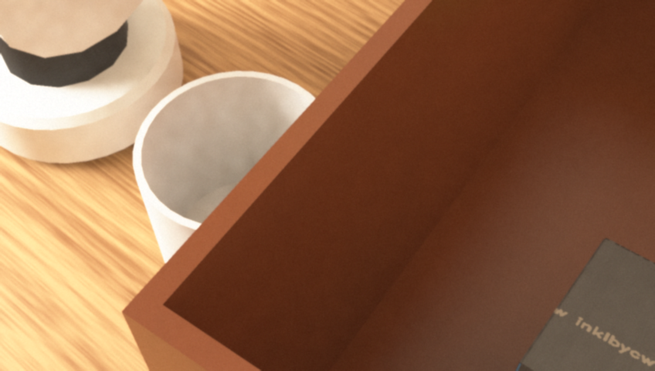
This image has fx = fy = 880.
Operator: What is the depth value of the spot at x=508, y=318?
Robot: 390 mm.
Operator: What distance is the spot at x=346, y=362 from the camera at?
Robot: 379 mm.
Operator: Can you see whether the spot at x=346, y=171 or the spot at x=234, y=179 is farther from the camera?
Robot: The spot at x=234, y=179.
